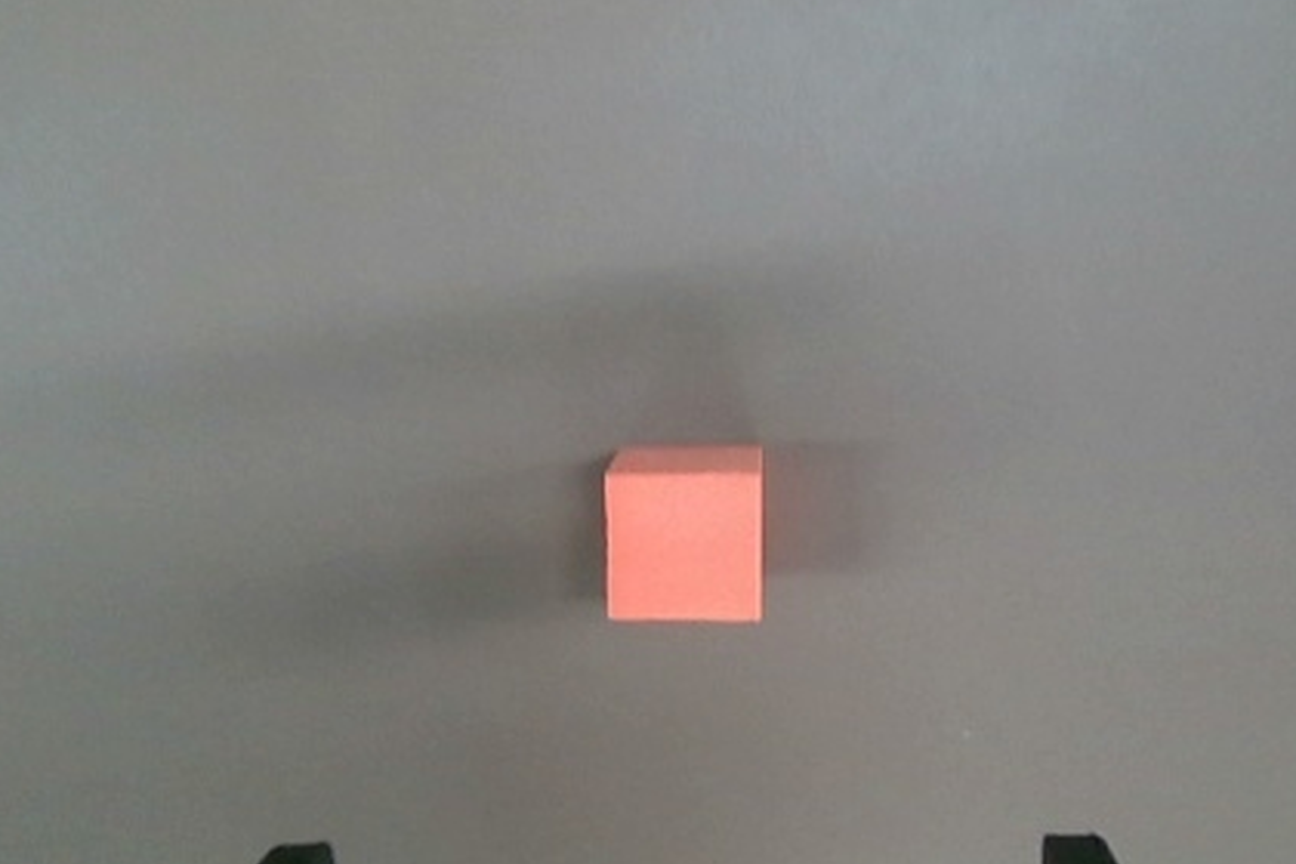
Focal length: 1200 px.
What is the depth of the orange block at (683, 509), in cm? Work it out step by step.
Real size ≈ 7.0 cm
Edge pixels: (683, 448), (683, 618)
Size in pixels = 618 − 448 = 170 px
Depth = focal length × real size ÷ size in pixels = 1200 × 7.0 ÷ 170 = 49.4 cm
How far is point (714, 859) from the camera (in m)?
0.572
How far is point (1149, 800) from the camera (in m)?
0.567
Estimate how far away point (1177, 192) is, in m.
0.508
